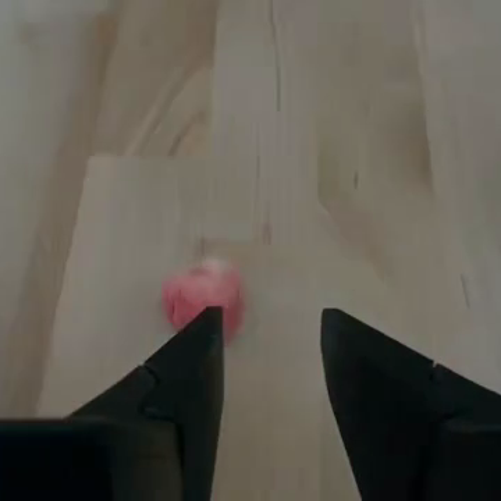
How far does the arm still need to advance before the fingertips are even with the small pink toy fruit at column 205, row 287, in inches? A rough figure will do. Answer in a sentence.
In the pointing direction, the distance still to close between the jaws and the small pink toy fruit at column 205, row 287 is 2 in.
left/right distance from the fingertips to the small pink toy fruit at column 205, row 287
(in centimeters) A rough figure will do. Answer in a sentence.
I need to move sideways to line up with the small pink toy fruit at column 205, row 287, and the move is 2 cm to the left.
